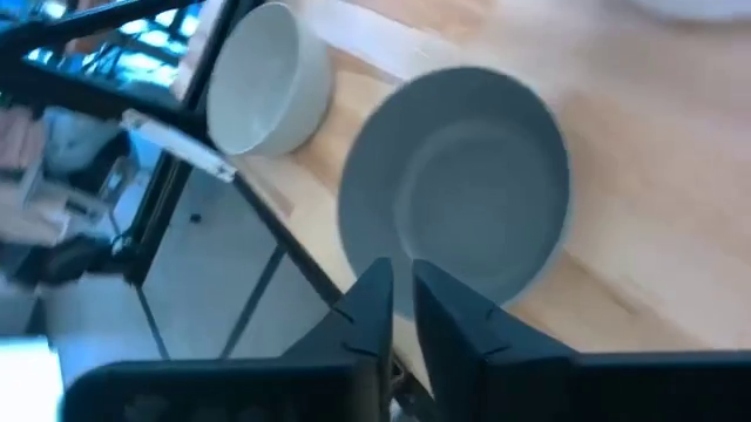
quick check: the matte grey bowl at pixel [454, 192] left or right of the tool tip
right
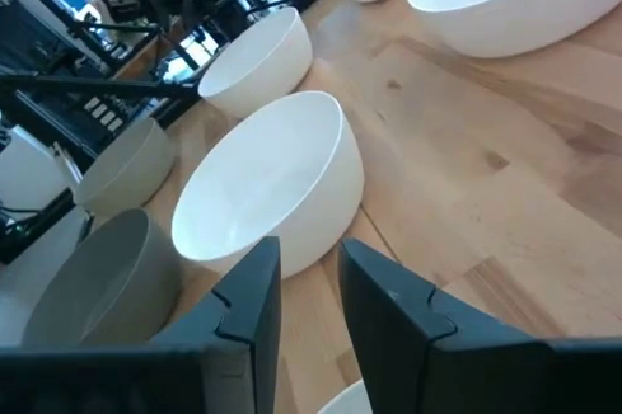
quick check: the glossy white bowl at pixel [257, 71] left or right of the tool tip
left
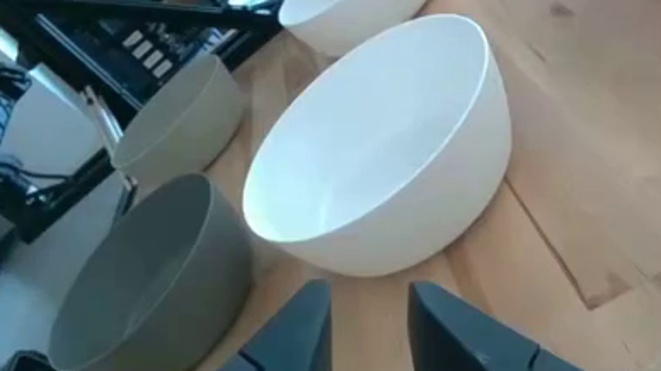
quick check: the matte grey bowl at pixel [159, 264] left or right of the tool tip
left
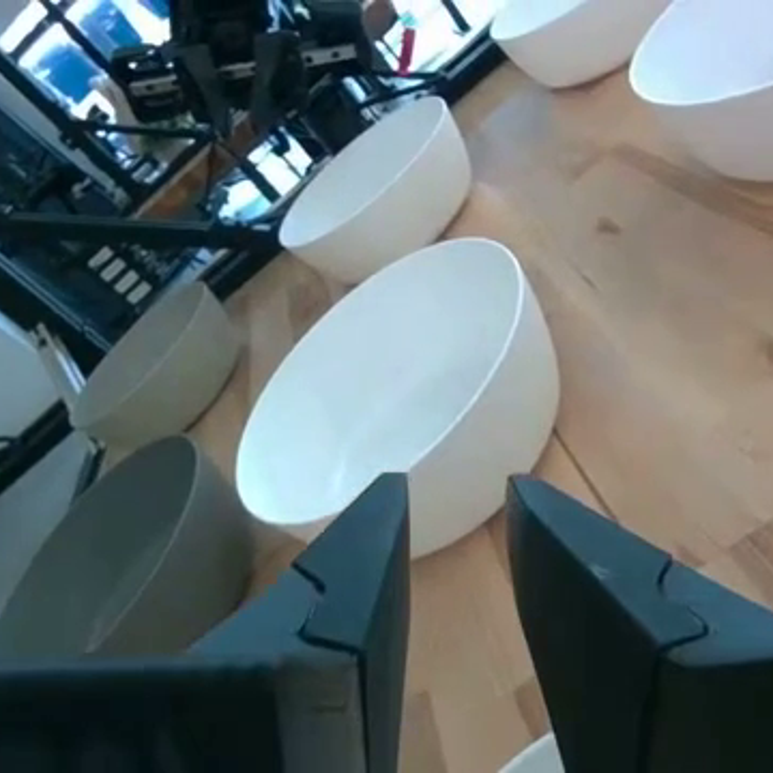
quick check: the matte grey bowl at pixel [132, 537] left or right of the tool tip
left
